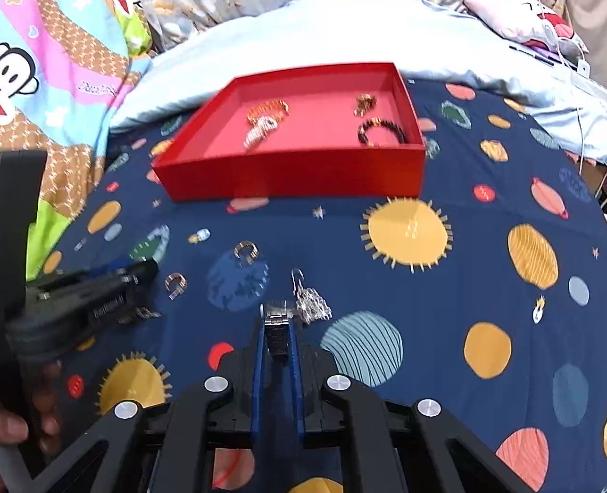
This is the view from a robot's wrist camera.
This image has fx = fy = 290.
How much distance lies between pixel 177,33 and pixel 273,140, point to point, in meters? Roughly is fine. 1.10 m
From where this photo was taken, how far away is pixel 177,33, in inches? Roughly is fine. 36 in
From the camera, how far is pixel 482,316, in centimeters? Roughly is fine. 16 cm
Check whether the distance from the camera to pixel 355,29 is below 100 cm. Yes
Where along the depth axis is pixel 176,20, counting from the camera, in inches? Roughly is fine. 34 in
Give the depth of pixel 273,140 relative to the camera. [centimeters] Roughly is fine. 32 cm
